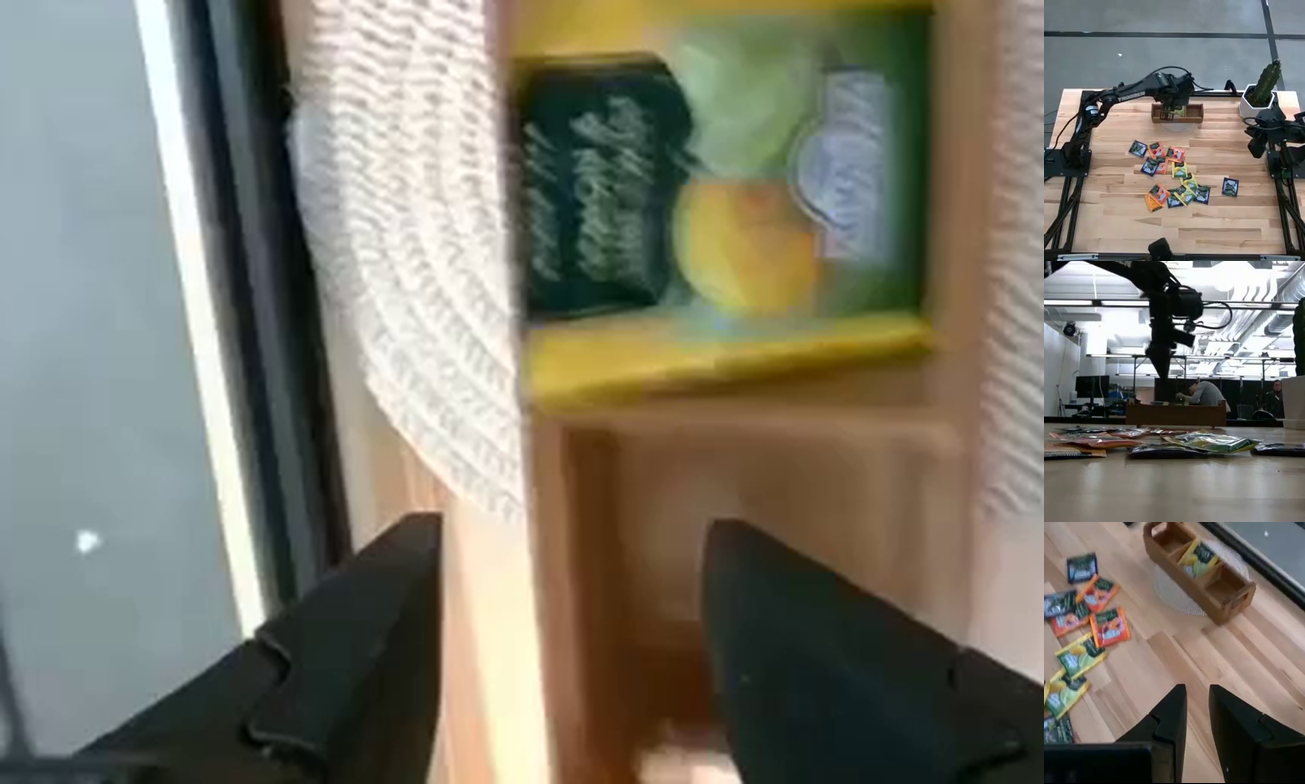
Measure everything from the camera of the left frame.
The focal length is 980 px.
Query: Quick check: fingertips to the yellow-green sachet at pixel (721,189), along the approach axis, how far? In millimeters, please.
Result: Close to 64 millimeters.
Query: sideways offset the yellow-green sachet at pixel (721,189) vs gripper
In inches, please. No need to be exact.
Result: It comes to 1 inch right.
